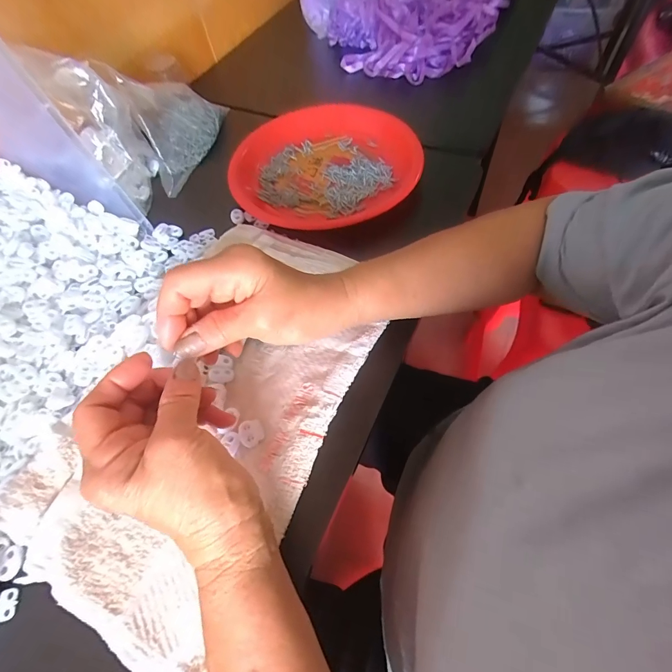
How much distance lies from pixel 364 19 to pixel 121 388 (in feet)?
2.19

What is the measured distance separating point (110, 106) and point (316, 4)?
0.47 metres

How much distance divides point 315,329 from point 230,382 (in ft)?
0.37

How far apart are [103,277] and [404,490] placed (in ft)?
1.32

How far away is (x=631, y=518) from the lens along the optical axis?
16.5 cm

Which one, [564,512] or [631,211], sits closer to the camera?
[564,512]

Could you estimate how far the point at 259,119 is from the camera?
568 mm

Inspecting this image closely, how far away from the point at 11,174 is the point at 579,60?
92.85 inches

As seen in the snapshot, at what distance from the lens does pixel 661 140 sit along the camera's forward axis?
80.5 cm

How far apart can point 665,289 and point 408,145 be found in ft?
1.04

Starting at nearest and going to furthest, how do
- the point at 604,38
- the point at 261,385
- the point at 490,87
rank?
1. the point at 261,385
2. the point at 490,87
3. the point at 604,38

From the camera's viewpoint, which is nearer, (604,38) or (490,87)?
(490,87)

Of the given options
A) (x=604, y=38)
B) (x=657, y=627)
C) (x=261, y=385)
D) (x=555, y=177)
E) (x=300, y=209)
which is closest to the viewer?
(x=657, y=627)

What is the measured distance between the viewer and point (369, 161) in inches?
18.29

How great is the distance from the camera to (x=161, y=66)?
520mm

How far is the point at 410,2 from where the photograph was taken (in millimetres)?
589

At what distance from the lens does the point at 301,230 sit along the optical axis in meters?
0.40

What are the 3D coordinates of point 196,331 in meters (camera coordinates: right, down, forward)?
(-0.094, -0.003, 0.249)

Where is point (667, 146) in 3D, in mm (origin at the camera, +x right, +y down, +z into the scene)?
(723, -413, 805)

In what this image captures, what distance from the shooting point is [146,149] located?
0.48 meters

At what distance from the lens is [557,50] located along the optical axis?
178.5 cm

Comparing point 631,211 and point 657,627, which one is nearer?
point 657,627

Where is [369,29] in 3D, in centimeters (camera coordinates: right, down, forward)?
(5.4, -49.5, 59.6)
